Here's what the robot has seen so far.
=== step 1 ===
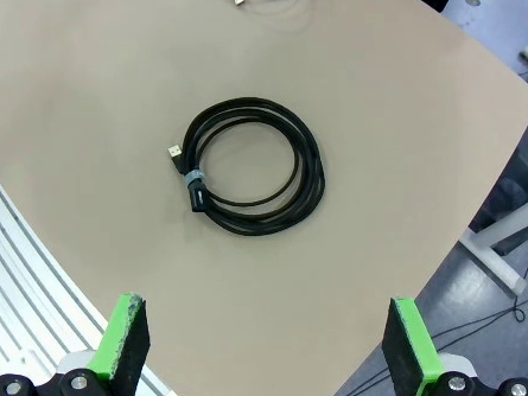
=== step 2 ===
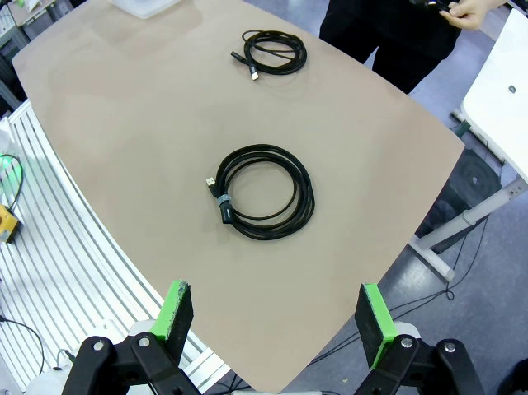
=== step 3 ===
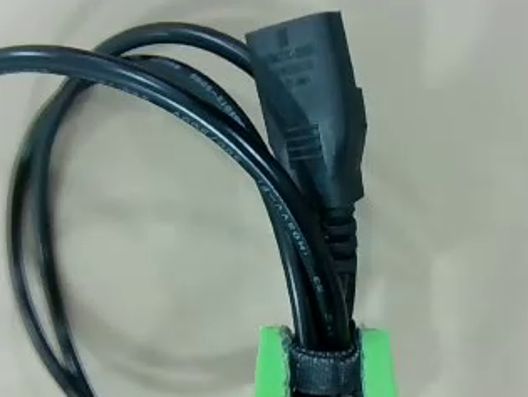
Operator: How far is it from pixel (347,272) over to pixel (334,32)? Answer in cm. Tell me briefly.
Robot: About 5.5 cm, straight-line.
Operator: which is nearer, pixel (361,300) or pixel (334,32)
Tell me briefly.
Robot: Pixel (334,32), it seems.
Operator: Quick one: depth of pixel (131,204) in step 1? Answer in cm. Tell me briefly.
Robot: Around 45.5 cm.
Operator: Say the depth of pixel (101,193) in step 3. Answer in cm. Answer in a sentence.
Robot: It's about 22.4 cm away.
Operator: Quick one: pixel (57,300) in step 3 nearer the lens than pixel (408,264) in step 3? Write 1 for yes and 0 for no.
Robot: 0
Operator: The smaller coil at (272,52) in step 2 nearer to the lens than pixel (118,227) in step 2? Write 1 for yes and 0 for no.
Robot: 0
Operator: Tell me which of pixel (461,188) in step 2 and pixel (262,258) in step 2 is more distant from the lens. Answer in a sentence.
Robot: Pixel (461,188) in step 2 is farther.
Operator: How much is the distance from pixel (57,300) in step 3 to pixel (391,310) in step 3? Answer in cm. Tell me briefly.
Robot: About 13.4 cm, straight-line.
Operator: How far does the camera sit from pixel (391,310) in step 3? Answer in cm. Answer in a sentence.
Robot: It's 20.5 cm away.
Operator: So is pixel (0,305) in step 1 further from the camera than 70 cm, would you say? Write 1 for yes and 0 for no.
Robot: 0
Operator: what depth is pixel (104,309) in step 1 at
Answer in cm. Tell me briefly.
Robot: Depth: 41.7 cm.
